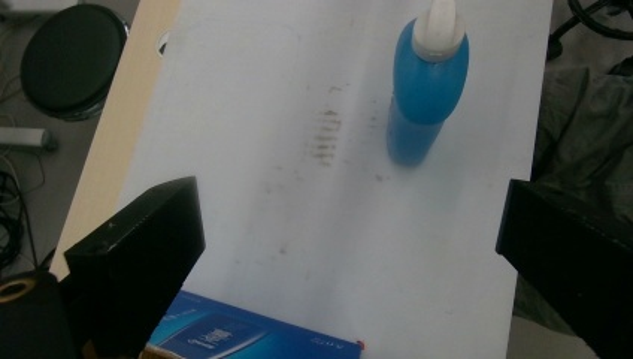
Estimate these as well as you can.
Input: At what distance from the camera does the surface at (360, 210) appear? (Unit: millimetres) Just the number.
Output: 382
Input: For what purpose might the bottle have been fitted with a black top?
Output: The bottle's top is white, not black.
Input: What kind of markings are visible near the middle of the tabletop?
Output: Brownish smudges and short streaks
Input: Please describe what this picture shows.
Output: Two dark gripper fingers extend over a pale tabletop on which a blue bottle stands, with part of a blue box visible at the bottom edge.
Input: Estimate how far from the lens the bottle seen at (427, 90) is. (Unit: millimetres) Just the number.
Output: 240
